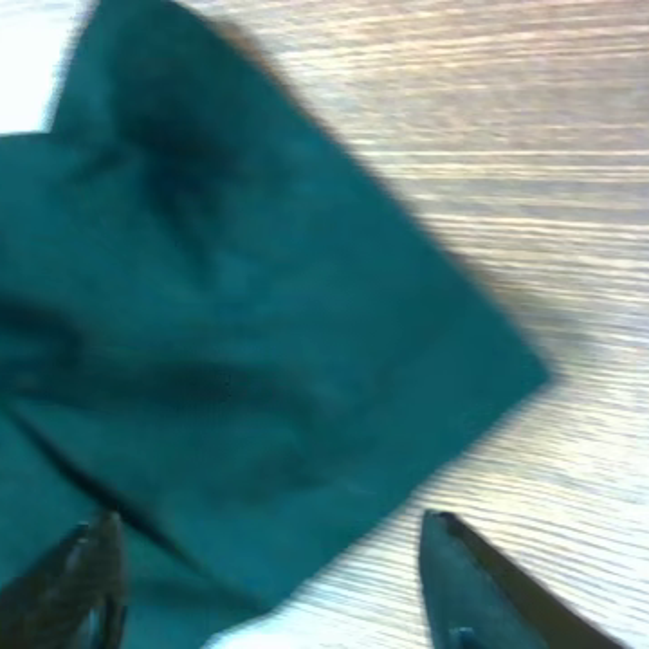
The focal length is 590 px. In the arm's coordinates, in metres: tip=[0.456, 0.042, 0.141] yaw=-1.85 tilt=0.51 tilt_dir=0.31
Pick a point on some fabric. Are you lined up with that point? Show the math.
Fabric: pixel (119, 312)
Where the gripper would land: (392, 408)
Gap right in the image ≈ -0.120 m
Gap up in the image ≈ 0.036 m
Image right, in the arm's axes = (cos(yaw), sin(yaw)) = (cos(-1.85), sin(-1.85)) = (-0.276, -0.961)
Image up, in the arm's axes = (-sin(yaw), cos(yaw)) = (0.961, -0.276)
Move = gap right × image right + gap up × image up = -0.120 × (-0.276, -0.961) + 0.036 × (0.961, -0.276) = (0.068, 0.105) m
Target = tip + move = (0.456, 0.042) + (0.068, 0.105) = (0.524, 0.147) m
Distance to move = √(0.068² + 0.105²) = 0.125 m
Lined up (within 0.02 m)? 0.125 ≥ 0.02, so no
